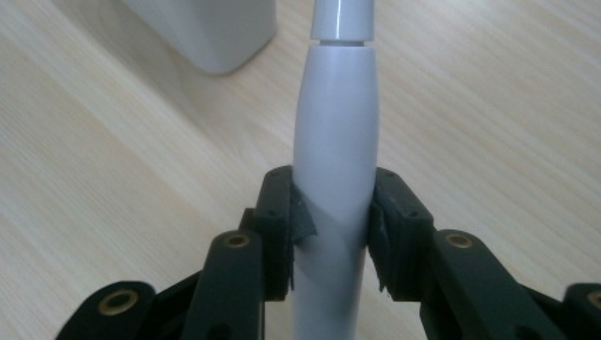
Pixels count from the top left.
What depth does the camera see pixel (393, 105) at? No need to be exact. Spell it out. two hundred twenty millimetres
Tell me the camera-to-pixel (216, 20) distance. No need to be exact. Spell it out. one hundred sixty-seven millimetres
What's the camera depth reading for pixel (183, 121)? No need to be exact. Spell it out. two hundred sixteen millimetres
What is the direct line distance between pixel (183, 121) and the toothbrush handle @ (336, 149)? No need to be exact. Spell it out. one hundred sixty-four millimetres
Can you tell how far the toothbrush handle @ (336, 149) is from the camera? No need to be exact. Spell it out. eighty-two millimetres
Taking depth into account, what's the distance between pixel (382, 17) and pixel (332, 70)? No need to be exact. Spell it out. one hundred ninety-two millimetres
